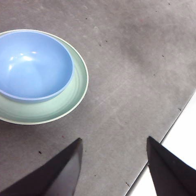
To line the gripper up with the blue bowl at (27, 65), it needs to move 16 centimetres left.
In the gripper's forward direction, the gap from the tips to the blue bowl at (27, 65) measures 23 centimetres.
